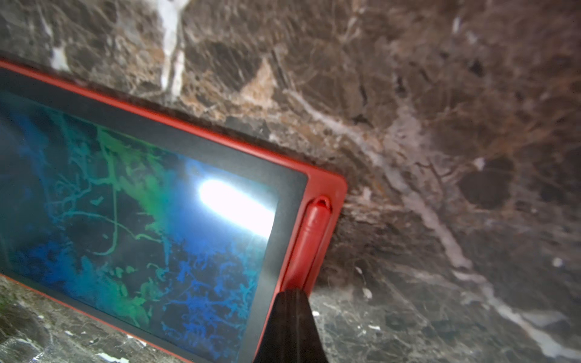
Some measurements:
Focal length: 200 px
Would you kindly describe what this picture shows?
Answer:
A red-framed drawing tablet with blue and green scribbles on its screen and a red stylus at its side lies on a brown marble-patterned surface, with a dark gripper tip at the bottom edge.
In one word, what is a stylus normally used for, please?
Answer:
Drawing
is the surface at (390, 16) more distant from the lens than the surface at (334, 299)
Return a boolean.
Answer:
False
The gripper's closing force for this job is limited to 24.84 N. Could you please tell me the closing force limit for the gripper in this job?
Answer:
The gripper's closing force is limited to 24.84 N.
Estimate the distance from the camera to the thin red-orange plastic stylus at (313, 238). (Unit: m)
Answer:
0.084 m.
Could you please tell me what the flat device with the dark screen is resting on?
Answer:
It is resting on a brown marble-patterned surface with pale veins.
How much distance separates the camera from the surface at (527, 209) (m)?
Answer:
0.070 m.
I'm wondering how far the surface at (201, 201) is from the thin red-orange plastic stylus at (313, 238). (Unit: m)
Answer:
0.052 m.
